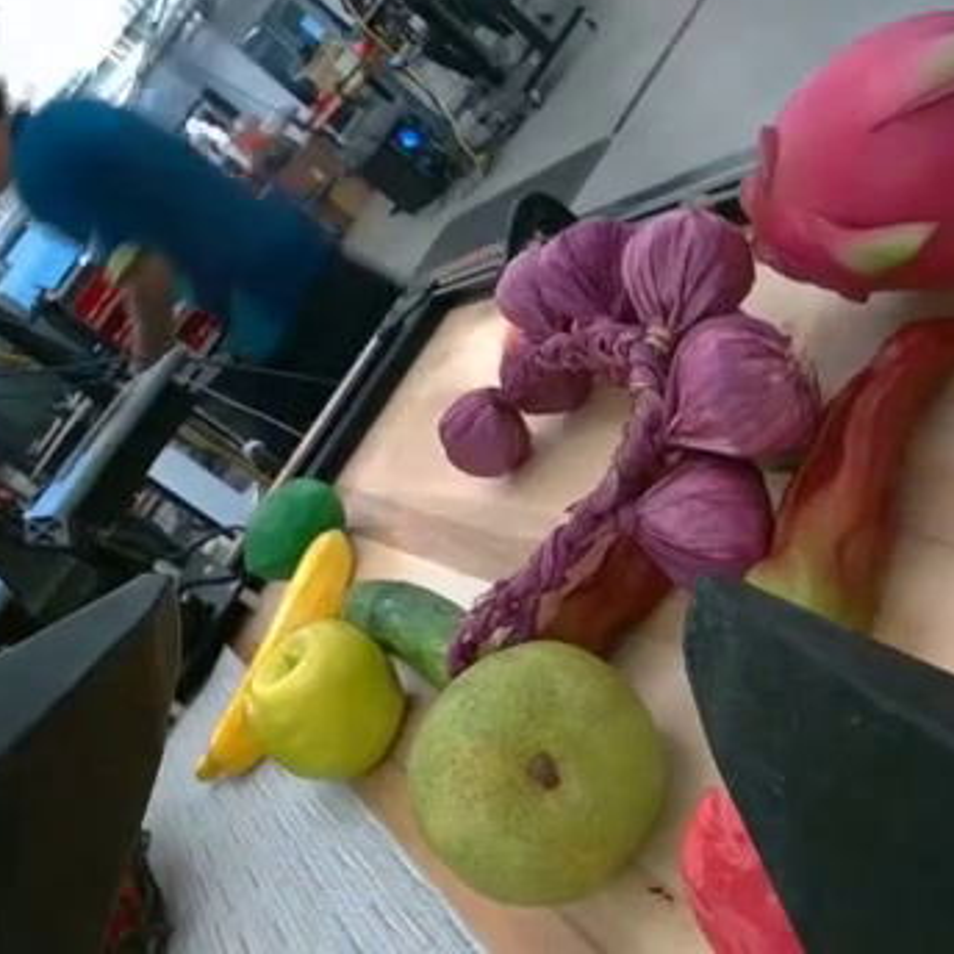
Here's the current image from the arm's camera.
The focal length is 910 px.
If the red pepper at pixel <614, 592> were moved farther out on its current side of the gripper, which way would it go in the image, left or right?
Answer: Right
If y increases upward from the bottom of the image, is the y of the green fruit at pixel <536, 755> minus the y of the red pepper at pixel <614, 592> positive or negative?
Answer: Negative
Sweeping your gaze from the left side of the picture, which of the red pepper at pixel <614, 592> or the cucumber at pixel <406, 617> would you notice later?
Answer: The red pepper
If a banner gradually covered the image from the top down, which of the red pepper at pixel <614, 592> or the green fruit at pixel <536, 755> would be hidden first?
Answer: The red pepper
